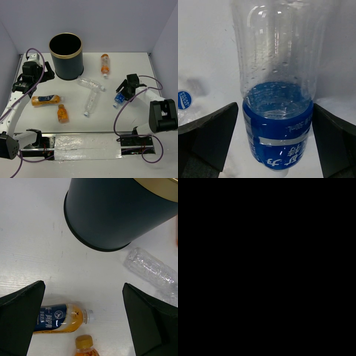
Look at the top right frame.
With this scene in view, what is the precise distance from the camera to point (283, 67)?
0.15 metres

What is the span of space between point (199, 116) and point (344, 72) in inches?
9.16

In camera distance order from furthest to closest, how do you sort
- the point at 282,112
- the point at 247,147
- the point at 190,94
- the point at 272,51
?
the point at 247,147 → the point at 190,94 → the point at 272,51 → the point at 282,112

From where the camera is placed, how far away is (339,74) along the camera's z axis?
0.428ft

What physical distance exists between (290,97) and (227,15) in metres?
0.10

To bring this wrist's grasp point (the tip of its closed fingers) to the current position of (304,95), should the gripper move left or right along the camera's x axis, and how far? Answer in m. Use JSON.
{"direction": "right", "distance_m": 0.026}

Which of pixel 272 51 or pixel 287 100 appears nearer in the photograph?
pixel 287 100

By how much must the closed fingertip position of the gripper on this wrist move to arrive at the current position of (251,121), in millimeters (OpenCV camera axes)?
(-19, 8, -33)

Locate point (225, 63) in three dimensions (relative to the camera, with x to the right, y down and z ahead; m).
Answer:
(-0.050, -0.030, 0.178)

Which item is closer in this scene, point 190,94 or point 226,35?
point 226,35

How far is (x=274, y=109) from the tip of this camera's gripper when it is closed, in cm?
3.6

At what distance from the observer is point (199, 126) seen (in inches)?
3.54

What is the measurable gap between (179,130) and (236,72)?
105 millimetres

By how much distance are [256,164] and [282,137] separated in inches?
7.04

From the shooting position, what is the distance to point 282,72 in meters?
0.15

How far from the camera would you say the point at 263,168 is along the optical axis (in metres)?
0.26

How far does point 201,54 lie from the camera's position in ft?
0.61

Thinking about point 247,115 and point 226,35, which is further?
point 226,35

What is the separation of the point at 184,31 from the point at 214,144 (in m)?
0.14

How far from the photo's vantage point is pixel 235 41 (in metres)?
0.16

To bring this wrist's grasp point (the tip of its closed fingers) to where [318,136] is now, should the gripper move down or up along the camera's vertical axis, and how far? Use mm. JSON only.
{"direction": "down", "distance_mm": 21}

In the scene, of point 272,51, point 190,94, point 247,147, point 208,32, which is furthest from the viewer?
point 247,147

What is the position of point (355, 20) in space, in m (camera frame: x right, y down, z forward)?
(0.069, -0.053, 0.106)

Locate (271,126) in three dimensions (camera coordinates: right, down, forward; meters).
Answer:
(0.003, 0.028, 0.109)

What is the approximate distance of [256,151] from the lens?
0.13 metres

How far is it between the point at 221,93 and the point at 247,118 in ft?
0.33

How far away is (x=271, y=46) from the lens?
0.14m
